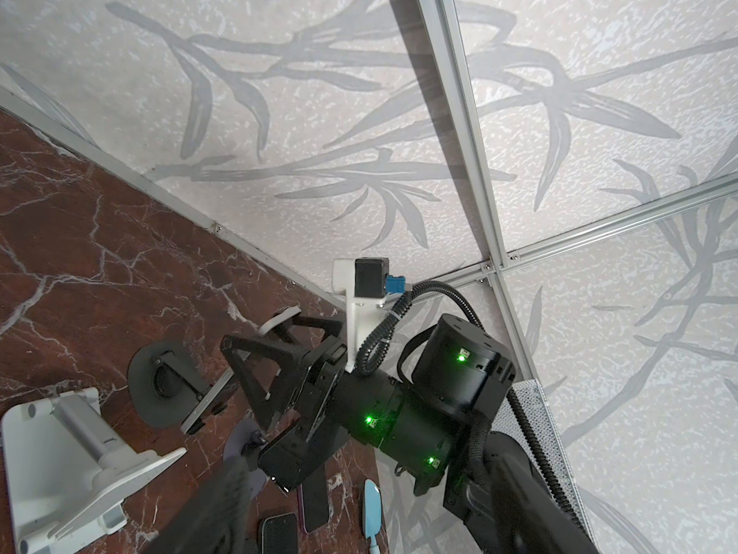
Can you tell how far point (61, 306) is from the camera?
~0.322 m
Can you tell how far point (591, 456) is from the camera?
~0.703 m
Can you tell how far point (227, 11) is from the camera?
~0.331 m
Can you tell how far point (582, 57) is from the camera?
~0.438 m
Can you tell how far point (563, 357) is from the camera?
~0.772 m
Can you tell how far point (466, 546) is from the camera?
~0.741 m
